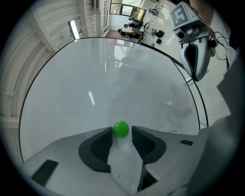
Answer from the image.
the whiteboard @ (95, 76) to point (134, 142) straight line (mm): 188
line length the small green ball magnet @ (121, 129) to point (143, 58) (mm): 340
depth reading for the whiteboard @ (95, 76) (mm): 158
